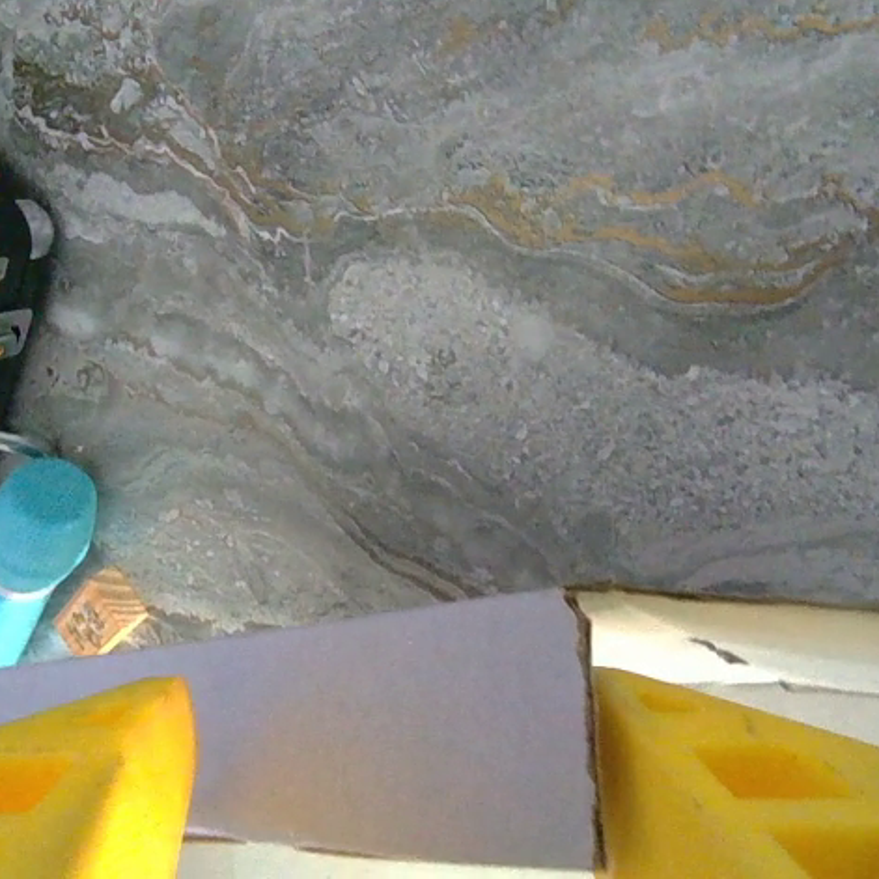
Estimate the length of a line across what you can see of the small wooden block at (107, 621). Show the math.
Actual size ≈ 3.1 cm
Edges: (78, 592), (124, 638)
Size in the image = √((124 − 78)² + (638 − 592)²) = 65 px
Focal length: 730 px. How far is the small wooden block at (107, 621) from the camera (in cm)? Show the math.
Distance = focal length × actual size / size in the image = 730 × 3.1 / 65 = 34.8 cm
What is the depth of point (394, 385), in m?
0.22
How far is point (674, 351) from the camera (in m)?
0.17
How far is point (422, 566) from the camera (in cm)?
23.3
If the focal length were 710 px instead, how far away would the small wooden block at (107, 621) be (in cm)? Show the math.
Distance = focal length × actual size / size in the image = 710 × 3.1 / 65 = 33.9 cm
